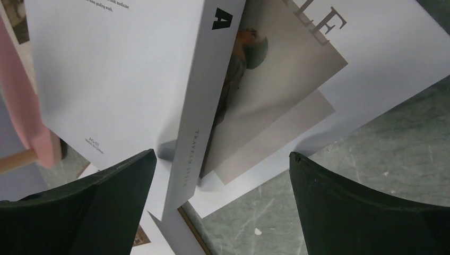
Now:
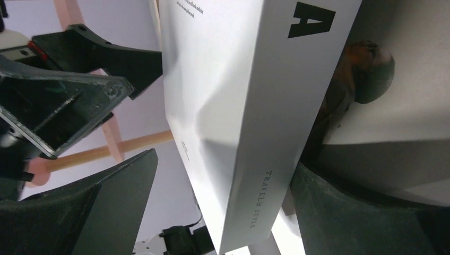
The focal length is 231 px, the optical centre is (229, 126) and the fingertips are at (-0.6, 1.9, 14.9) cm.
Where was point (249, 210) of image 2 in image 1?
[183, 168]
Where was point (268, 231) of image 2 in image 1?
[194, 187]
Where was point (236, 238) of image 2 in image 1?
[172, 200]
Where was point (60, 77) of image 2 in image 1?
out of view
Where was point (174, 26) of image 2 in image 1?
[69, 18]
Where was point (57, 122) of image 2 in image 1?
out of view
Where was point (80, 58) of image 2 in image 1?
out of view
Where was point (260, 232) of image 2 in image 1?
[189, 190]
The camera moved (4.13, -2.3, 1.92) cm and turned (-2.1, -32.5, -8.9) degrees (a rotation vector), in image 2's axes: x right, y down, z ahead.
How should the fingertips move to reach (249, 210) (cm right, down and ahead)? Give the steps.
In image 1: (183, 168)
Lens distortion: small
With the camera's turn undone = (183, 168) rotated by (2.1, 32.5, 8.9) degrees = (312, 164)
Disparity in x = 312 - 249 = 63 px
Pixels from centre = 312 - 229 = 83 px
Depth = (focal length * move right - pixels from centre * move ahead) / disparity = (231 * 4.13 - 83 * 1.92) / 63 = (954.03 - 159.36) / 63 = 794.67 / 63 = 12.6 cm
Right of the camera = (x - centre x) * depth / focal length = (249 - 229) * 12.6 / 231 = 1.1 cm
Down from the camera = (y - centre y) * depth / focal length = (210 - 126) * 12.6 / 231 = 4.6 cm
Offset = (right, down, depth) - fingertips = (1.1, 4.6, 12.6) - (-0.6, 1.9, 14.9) = (1.7, 2.7, -2.3) cm
Between the fingers? maybe
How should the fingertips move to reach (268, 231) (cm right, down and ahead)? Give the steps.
In image 1: (194, 187)
Lens distortion: small
With the camera's turn undone = (194, 187) rotated by (2.1, 32.5, 8.9) degrees = (321, 186)
Disparity in x = 321 - 268 = 53 px
Pixels from centre = 321 - 229 = 92 px
Depth = (focal length * move right - pixels from centre * move ahead) / disparity = (231 * 4.13 - 92 * 1.92) / 53 = (954.03 - 176.64) / 53 = 777.39 / 53 = 14.7 cm
Right of the camera = (x - centre x) * depth / focal length = (268 - 229) * 14.7 / 231 = 2.5 cm
Down from the camera = (y - centre y) * depth / focal length = (231 - 126) * 14.7 / 231 = 6.7 cm
Offset = (right, down, depth) - fingertips = (2.5, 6.7, 14.7) - (-0.6, 1.9, 14.9) = (3.1, 4.8, -0.2) cm
Between the fingers? no
